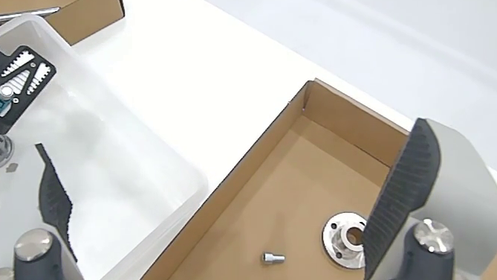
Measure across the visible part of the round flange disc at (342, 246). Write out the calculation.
True span: about 5.1 cm
Opposite edges: (342, 267), (344, 212)
Apparent span = sqrt((344 - 342)^2 + (267 - 212)^2) = 55 px
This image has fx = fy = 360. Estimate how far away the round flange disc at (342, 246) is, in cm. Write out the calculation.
Distance = focal length * true span / apparent span = 360 * 5.1 / 55 = 33.4 cm
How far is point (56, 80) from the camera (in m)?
0.45
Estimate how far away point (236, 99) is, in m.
0.44
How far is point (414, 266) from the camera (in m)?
0.07
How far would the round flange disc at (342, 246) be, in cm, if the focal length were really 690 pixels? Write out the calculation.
Distance = focal length * true span / apparent span = 690 * 5.1 / 55 = 64.0 cm
